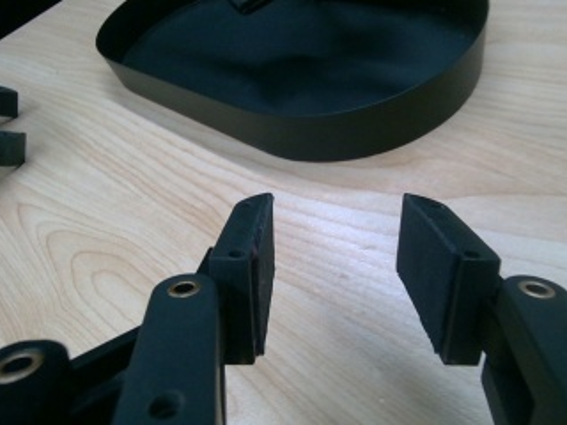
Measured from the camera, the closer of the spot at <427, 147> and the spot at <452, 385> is the spot at <452, 385>.
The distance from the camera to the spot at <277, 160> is 203 mm.
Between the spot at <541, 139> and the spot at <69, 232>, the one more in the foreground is the spot at <541, 139>.
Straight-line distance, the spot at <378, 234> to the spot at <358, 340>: 45 mm.
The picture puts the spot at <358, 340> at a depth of 134 mm.
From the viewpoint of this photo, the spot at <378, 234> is 158 mm away.
